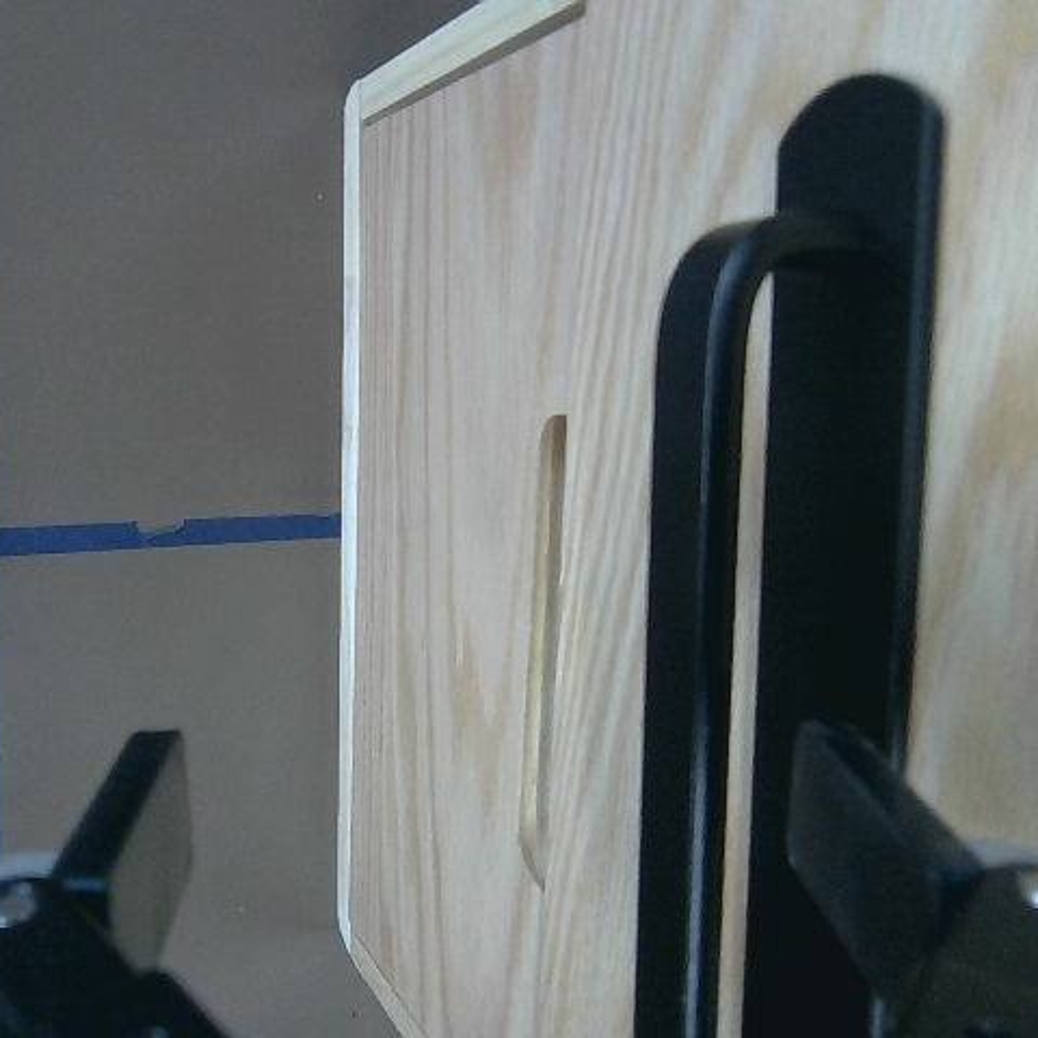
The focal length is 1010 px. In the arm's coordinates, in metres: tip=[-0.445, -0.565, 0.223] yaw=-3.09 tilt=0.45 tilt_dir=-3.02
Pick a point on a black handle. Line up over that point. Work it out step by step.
Black handle: at (842, 539)
Spot straight below the gripper: (186, 527)
Offset right in the picture ≈ 0.060 m
Offset up in the picture ≈ 0.032 m
Picture right, in the arm's axes = (cos(yaw), sin(yaw)) = (cos(-3.09), sin(-3.09)) = (-0.999, -0.052)
Picture up, in the arm's axes = (-sin(yaw), cos(yaw)) = (0.052, -0.999)
Move = offset right · picture right + offset up · picture up = 0.060 · (-0.999, -0.052) + 0.032 · (0.052, -0.999) = (-0.058, -0.035) m
New position = tip + move = (-0.445, -0.565) + (-0.058, -0.035) = (-0.503, -0.600) m
Length of the move = √((-0.058)² + (-0.035)²) = 0.068 m
Lined up already (within 0.02 m)? 0.068 ≥ 0.02, so no
